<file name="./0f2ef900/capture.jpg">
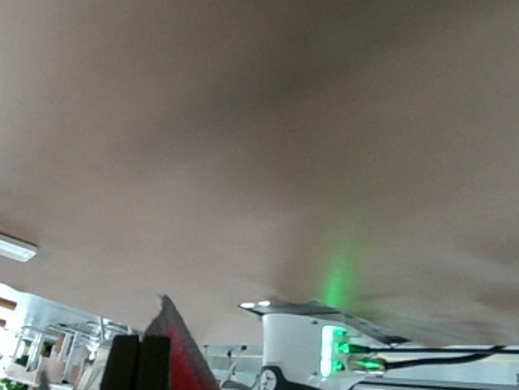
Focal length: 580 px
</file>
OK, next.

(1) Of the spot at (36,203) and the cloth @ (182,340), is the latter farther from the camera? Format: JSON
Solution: {"value": false}
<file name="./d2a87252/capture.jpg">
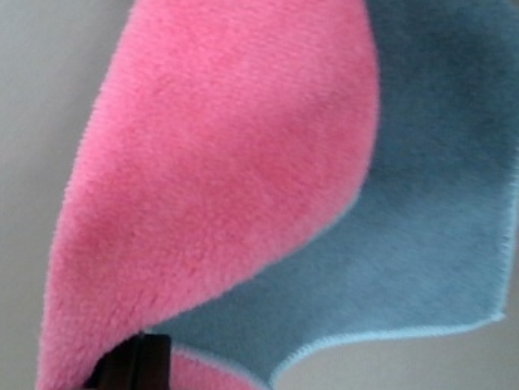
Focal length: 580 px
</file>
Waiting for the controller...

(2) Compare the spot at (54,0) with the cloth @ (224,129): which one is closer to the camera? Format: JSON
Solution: {"value": "cloth @ (224,129)"}
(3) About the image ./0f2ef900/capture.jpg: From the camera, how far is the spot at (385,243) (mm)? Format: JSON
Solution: {"value_mm": 642}
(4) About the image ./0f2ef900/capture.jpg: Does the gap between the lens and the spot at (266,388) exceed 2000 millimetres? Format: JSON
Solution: {"value": false}
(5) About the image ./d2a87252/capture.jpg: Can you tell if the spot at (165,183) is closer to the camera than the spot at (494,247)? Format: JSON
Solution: {"value": true}
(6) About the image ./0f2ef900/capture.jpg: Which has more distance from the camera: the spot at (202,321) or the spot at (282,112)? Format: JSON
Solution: {"value": "spot at (202,321)"}
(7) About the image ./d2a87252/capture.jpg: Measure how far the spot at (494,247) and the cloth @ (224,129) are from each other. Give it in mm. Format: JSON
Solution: {"value_mm": 137}
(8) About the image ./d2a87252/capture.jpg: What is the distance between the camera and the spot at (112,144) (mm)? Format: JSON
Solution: {"value_mm": 154}
